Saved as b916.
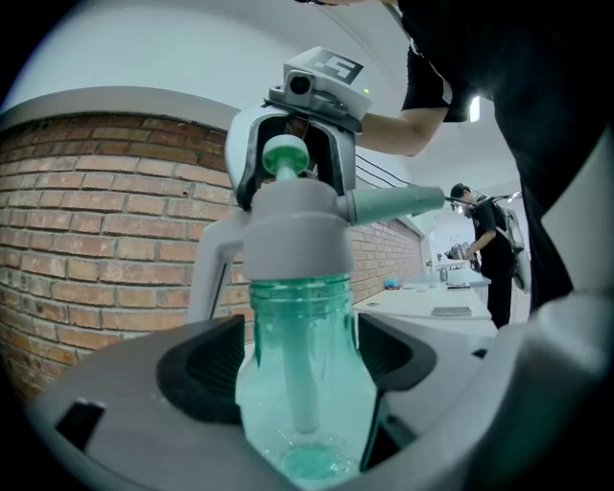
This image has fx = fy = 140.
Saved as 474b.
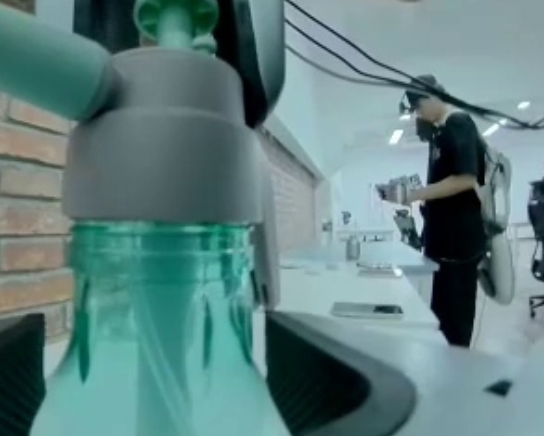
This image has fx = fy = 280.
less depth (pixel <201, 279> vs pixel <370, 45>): Pixel <201, 279>.
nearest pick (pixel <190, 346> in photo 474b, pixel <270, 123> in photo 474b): Pixel <190, 346> in photo 474b.
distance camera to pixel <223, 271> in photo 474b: 0.069 m.
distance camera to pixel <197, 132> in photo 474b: 0.062 m.
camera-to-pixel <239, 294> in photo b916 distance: 0.384 m.
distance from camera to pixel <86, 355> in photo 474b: 0.056 m.
